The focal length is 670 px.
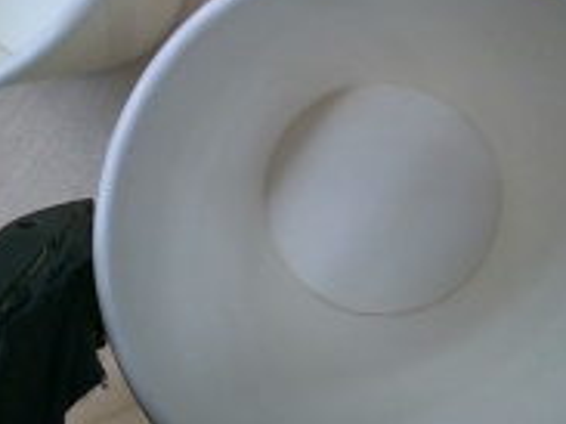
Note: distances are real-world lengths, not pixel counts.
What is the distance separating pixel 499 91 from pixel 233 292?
5.4 centimetres

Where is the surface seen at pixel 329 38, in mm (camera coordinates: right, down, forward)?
(7, -26, 100)

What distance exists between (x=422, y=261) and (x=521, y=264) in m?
0.029

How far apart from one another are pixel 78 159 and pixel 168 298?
7.9cm

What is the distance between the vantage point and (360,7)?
8.9 cm

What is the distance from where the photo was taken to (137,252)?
85mm

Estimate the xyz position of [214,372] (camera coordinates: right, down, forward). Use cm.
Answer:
(-0.9, 2.2, 9.1)

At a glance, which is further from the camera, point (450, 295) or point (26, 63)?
point (450, 295)

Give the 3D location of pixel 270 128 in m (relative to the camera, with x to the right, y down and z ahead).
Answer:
(-0.002, -0.016, 0.130)

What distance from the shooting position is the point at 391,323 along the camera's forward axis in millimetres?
138

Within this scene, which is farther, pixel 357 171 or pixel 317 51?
pixel 357 171

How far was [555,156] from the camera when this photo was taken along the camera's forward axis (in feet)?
0.340

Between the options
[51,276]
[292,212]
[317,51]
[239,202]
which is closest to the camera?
[51,276]

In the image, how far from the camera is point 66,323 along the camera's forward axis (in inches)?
3.13

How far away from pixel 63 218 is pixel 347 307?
7.5cm

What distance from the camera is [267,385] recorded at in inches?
3.82

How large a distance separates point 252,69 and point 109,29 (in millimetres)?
23

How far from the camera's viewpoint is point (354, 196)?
145 mm

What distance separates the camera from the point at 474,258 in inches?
5.58

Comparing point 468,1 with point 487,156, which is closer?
point 468,1

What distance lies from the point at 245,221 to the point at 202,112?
0.041 m

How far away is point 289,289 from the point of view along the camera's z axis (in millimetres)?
137

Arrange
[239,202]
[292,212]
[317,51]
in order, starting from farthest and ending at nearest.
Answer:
1. [292,212]
2. [239,202]
3. [317,51]
